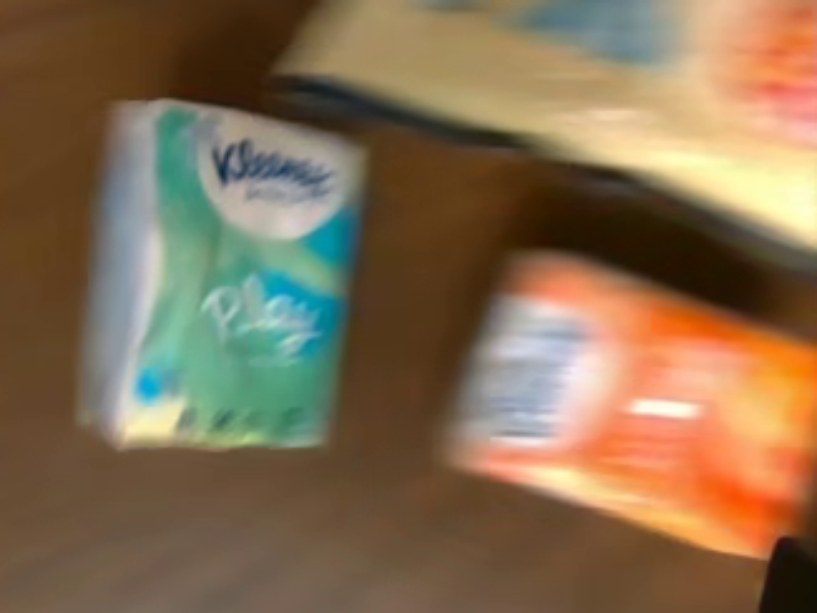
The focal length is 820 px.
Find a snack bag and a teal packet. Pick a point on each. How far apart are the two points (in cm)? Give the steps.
Snack bag: at (649, 410), depth ≈ 18.8 cm
Teal packet: at (232, 199), depth ≈ 18.1 cm
Gap in the image plane ≈ 10.7 cm
Depth gap = 18.8 - 18.1 = 0.7 cm
Total distance = sqrt(gap in the image plane^2 + depth gap^2) = sqrt(10.7^2 + 0.7^2) = 10.7 cm
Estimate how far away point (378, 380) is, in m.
0.217
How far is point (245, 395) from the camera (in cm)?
18.8
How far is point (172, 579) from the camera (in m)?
0.222
